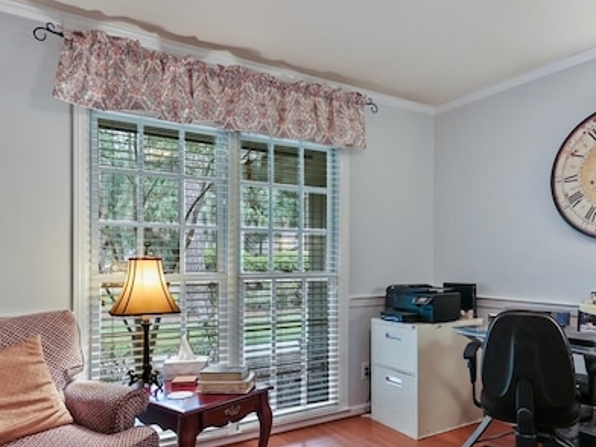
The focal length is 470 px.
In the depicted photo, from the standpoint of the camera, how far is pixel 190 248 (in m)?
2.93

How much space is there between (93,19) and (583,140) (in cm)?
293

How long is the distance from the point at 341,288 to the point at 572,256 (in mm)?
1533

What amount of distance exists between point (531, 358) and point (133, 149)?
2384 millimetres

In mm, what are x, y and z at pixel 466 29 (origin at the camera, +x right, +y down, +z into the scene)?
(936, -1067, 2654)

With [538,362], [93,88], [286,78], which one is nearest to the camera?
[538,362]

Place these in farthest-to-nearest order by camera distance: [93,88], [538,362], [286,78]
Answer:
[286,78], [93,88], [538,362]

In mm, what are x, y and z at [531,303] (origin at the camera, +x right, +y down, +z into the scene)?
(1602, 550, 3129)

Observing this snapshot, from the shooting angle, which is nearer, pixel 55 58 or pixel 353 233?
pixel 55 58

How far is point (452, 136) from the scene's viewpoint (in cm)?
381

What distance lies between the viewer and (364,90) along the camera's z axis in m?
3.59

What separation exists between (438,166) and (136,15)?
2483 millimetres

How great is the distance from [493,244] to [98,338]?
2718 mm

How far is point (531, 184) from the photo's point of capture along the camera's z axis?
3.20 m

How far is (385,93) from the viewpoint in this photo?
144 inches

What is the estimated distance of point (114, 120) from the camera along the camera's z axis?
275cm

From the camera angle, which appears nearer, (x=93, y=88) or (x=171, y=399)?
(x=171, y=399)

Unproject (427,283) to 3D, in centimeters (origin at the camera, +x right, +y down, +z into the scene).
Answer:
(109, 51, 385)

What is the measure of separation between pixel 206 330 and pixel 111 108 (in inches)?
54.6

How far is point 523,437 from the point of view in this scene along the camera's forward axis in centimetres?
208

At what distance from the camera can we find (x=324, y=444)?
2.87 meters

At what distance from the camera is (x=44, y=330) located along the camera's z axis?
2202 millimetres

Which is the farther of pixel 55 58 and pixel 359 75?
pixel 359 75
